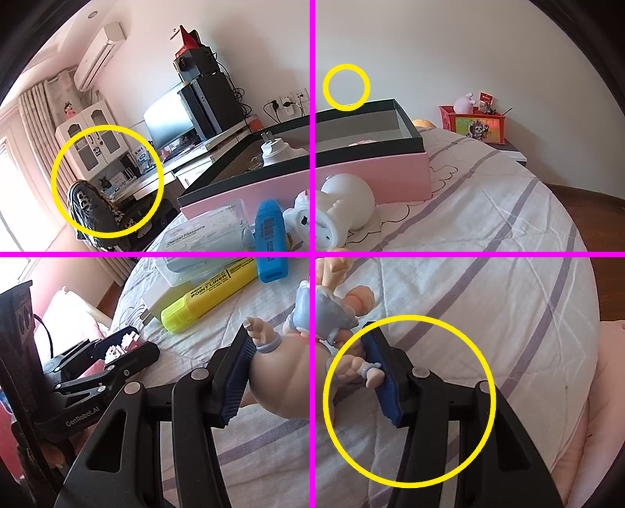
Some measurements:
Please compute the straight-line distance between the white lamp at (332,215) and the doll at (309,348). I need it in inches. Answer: roughly 3.6 inches
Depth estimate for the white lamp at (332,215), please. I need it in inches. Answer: roughly 6.0 inches
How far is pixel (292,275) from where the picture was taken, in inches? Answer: roughly 7.1 inches
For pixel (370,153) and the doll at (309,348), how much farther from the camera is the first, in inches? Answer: roughly 3.5 inches
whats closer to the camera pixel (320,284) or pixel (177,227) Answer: pixel (320,284)
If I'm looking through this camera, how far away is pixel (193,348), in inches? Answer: roughly 6.2 inches
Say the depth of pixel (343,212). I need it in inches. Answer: roughly 6.2 inches
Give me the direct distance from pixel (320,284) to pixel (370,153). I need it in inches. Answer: roughly 5.2 inches
